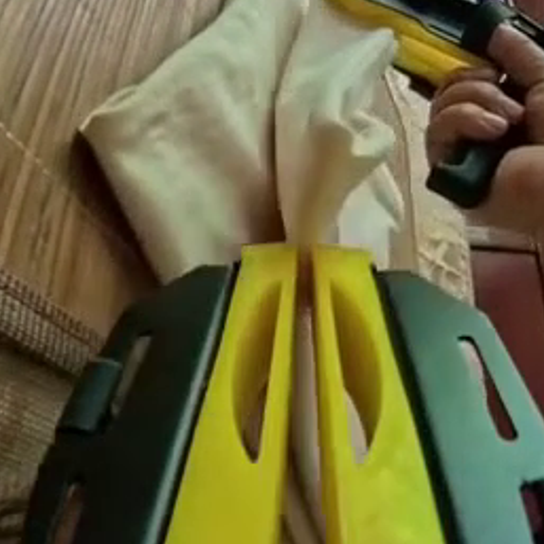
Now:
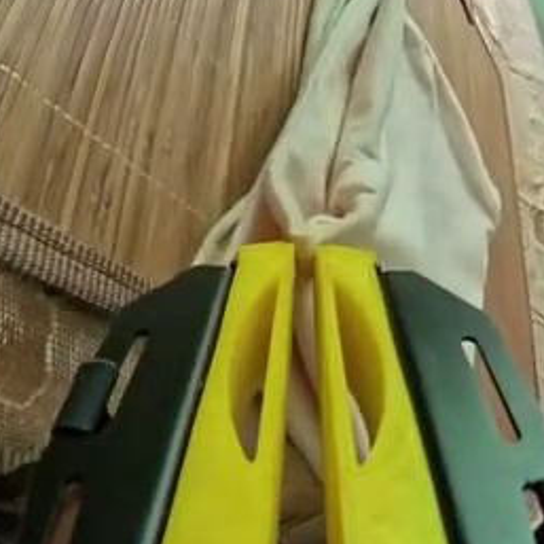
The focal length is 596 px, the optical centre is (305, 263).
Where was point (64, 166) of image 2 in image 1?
[3, 190]
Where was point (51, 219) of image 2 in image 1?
out of view
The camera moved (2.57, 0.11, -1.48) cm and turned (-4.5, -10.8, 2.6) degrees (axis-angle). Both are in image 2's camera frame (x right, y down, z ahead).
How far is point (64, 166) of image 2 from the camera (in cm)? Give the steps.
Same point in image 1: (3, 190)
Lens distortion: too large to triangulate
Depth ≈ 22.9 cm
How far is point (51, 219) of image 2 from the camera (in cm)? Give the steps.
Same point in image 1: out of view, so can't triangulate
Depth ≈ 21.8 cm
